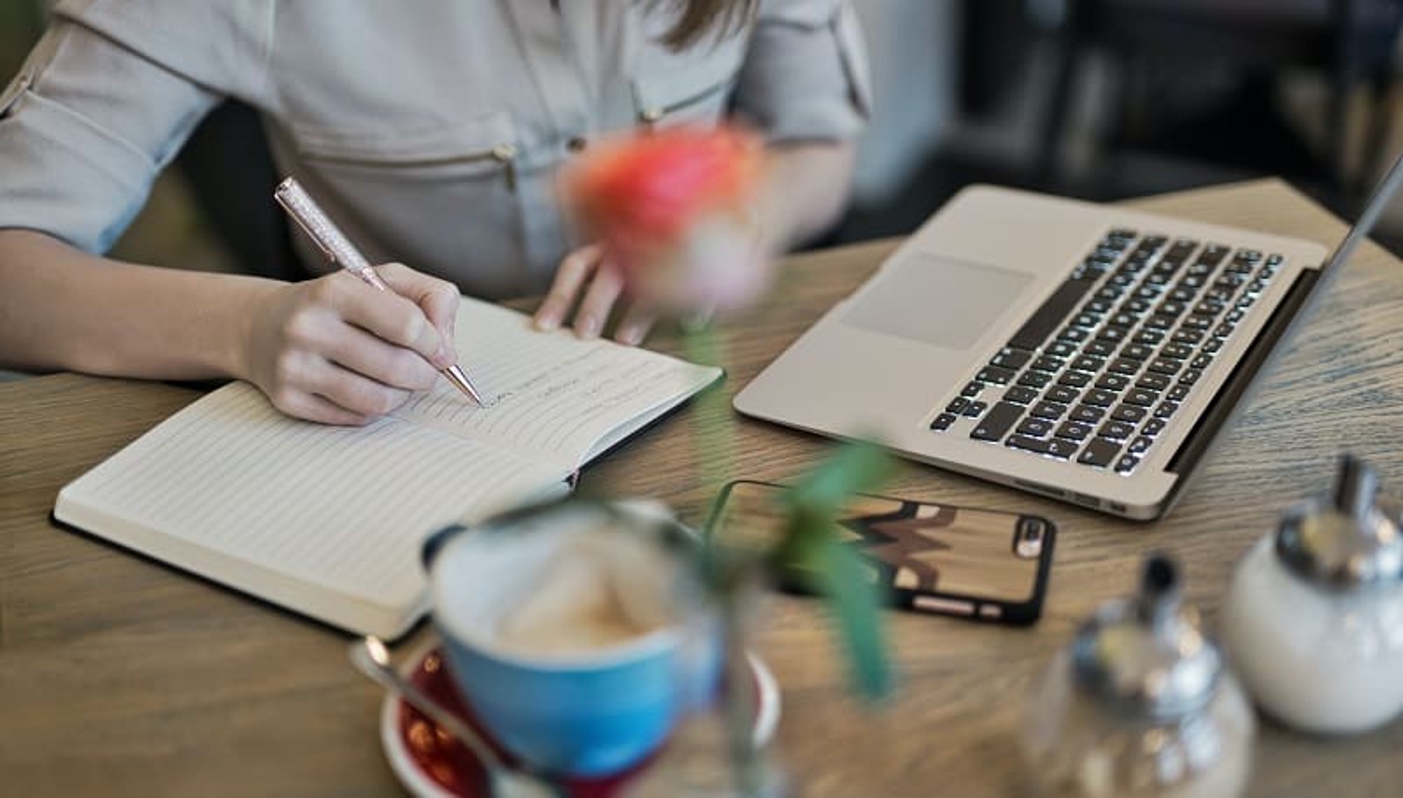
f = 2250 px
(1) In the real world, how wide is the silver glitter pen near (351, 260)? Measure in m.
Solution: 0.009 m or so.
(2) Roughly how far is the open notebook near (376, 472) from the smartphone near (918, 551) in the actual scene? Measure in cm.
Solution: Just about 22.4 cm.
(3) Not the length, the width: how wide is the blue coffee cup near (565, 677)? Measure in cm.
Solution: My estimate is 9.7 cm.
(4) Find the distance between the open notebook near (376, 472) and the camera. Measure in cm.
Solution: 91.4 cm, roughly.
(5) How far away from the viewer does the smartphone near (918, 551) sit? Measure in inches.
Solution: 33.9 in.
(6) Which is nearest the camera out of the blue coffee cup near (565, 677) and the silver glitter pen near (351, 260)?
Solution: The blue coffee cup is nearer the lens.
